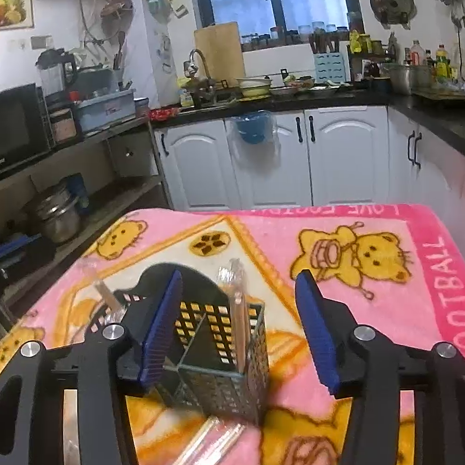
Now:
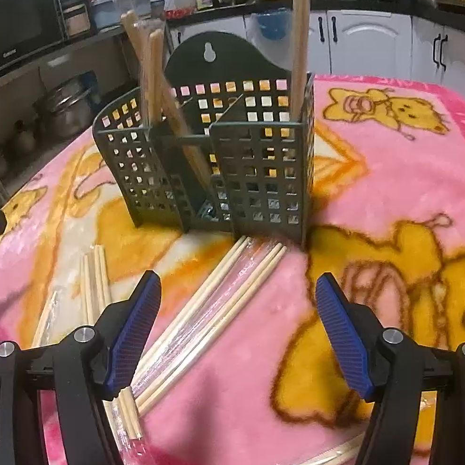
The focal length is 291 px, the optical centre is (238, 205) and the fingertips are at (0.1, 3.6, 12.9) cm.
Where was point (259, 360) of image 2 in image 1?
out of view
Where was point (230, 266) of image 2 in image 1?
[202, 440]
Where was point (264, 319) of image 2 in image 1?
out of view
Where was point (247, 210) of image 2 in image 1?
[212, 404]
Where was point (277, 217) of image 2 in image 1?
[235, 409]
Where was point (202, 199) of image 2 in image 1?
[175, 383]
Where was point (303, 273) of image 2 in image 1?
[256, 446]
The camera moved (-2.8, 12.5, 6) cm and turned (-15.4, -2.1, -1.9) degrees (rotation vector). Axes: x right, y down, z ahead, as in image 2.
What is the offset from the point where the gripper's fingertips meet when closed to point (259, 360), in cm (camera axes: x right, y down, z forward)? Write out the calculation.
In image 1: out of view, so can't triangulate
Depth ~ 16.4 cm
Right of the camera ~ 1.3 cm
Down from the camera ~ 9.8 cm
Offset = (right, down, depth) - fingertips = (1.3, 9.8, 16.4) - (0.1, 3.6, 12.9) = (1.2, 6.2, 3.5) cm
Is that point where the fingertips would close? no
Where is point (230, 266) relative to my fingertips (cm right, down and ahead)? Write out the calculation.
In image 1: (202, 440)
Lens distortion: too large to triangulate
Depth ~ 22.2 cm
Right of the camera = (x - centre x) * depth / focal length = (230 - 238) * 22.2 / 291 = -0.6 cm
Down from the camera = (y - centre y) * depth / focal length = (266 - 205) * 22.2 / 291 = 4.7 cm
Offset = (right, down, depth) - fingertips = (-0.6, 4.7, 22.2) - (0.1, 3.6, 12.9) = (-0.7, 1.1, 9.3) cm
Is that point where the fingertips would close? no
